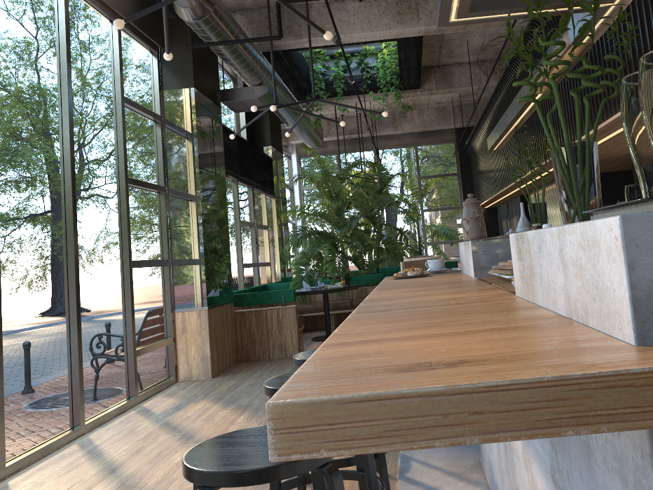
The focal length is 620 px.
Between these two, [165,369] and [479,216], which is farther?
[165,369]

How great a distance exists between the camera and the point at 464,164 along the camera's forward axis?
14656mm

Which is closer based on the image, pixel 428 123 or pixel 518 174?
pixel 518 174

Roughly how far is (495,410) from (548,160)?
21.6 ft

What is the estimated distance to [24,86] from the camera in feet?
15.7

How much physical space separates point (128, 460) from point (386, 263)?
1107 cm

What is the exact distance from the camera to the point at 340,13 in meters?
7.74

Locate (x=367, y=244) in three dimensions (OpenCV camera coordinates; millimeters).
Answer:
(725, -15, 10976)

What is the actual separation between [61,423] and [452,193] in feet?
37.3

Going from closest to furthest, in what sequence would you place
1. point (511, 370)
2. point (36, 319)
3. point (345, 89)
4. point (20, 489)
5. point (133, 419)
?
point (511, 370)
point (20, 489)
point (36, 319)
point (133, 419)
point (345, 89)

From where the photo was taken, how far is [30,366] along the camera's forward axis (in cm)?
472

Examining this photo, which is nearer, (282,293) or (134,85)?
(134,85)

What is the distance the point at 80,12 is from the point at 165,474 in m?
4.04

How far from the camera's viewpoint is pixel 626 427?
1.91 ft

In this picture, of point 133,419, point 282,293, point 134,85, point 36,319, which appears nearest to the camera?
point 36,319

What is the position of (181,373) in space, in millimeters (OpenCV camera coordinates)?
(-1564, 1389, 7190)

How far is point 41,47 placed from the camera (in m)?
5.04

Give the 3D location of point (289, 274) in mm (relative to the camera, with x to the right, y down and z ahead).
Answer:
(-675, 541, 11930)

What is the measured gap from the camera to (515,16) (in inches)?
117

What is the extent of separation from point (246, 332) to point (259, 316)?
26cm

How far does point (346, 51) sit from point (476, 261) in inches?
374

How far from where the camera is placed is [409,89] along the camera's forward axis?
426 inches

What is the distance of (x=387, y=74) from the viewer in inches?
395
